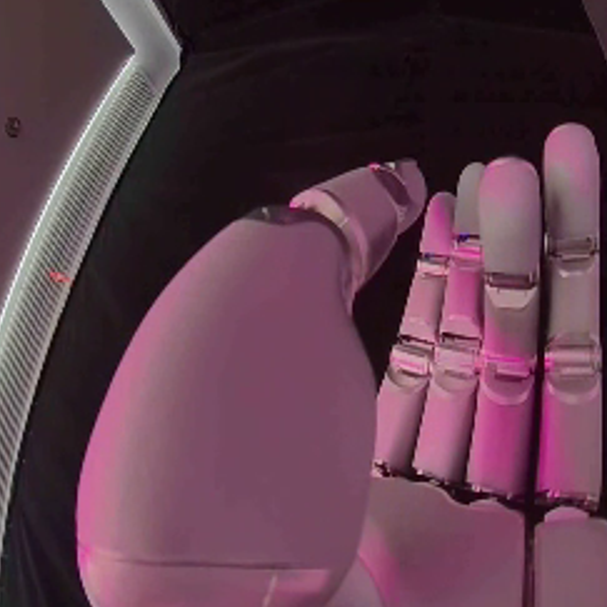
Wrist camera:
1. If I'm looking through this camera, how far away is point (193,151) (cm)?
108.8 centimetres
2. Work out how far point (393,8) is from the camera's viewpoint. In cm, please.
86.9 centimetres
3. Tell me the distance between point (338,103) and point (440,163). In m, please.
0.336 metres
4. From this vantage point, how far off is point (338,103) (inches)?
33.5 inches
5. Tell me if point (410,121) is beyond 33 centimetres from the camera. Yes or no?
yes
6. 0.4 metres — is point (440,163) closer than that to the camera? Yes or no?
no
